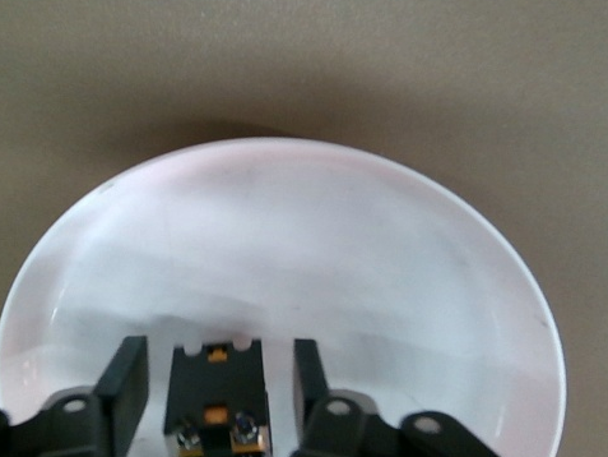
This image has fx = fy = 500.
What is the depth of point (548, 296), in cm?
16.4
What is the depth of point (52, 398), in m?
0.12
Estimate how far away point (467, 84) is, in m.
0.15
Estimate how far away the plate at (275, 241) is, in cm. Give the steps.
Physical span ≈ 16.7 cm
Opposite edges: (1, 316), (548, 310)
Span in the image = √((548 − 1)² + (316 − 310)²) = 547 px
Depth = focal length × physical span ÷ span in the image = 500 × 16.7 ÷ 547 = 15.3 cm
